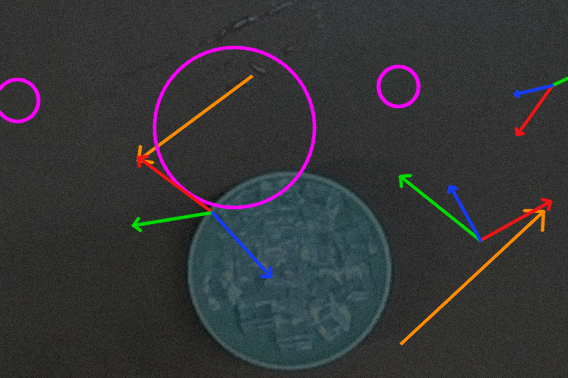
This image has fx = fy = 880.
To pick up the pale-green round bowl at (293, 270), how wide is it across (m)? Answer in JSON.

{"answer_m": 0.135}

